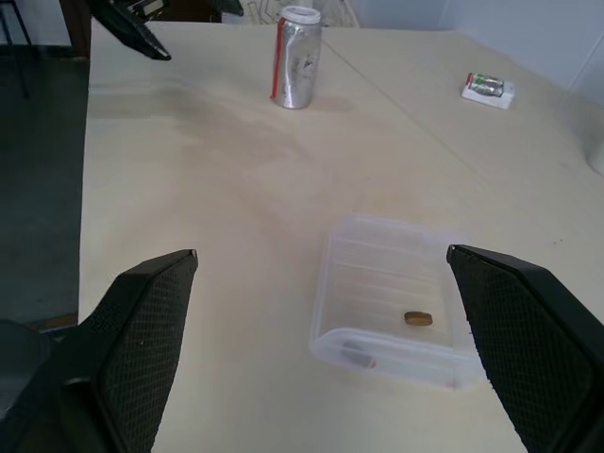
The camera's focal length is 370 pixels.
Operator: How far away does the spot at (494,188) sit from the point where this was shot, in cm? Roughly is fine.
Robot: 41 cm.
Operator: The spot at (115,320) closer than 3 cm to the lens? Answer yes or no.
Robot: No.
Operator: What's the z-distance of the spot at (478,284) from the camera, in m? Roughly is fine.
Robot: 0.09 m.
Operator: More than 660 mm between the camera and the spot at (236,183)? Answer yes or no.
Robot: No.
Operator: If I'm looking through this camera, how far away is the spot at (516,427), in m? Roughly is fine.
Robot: 0.07 m.
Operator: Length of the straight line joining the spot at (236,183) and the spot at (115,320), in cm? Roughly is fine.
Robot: 30 cm.
